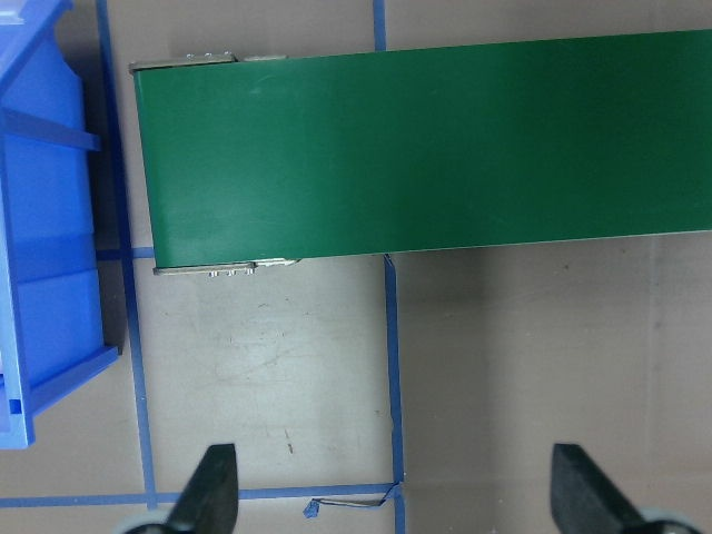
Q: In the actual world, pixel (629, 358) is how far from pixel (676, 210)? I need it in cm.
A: About 15.5 cm.
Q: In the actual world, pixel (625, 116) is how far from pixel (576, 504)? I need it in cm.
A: About 34.5 cm.
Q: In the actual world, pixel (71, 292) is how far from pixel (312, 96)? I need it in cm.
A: About 25.3 cm.
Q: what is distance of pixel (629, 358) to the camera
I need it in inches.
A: Roughly 18.9 in from the viewpoint.
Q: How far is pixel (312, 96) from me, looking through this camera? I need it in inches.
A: Somewhere near 15.2 in.
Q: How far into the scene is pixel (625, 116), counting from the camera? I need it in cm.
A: Looks like 38.8 cm.
